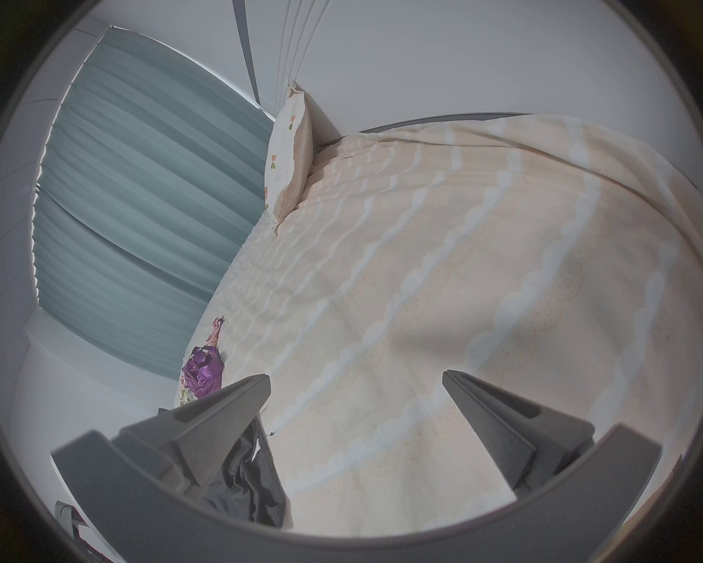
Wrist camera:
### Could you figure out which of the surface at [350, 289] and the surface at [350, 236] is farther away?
surface at [350, 236]

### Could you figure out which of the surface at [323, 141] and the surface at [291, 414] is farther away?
surface at [323, 141]

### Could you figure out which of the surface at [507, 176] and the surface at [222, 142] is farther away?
surface at [222, 142]

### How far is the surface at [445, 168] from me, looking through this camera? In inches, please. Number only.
8

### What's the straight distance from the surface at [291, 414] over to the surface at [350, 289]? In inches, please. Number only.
6

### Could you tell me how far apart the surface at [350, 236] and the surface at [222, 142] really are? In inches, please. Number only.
59

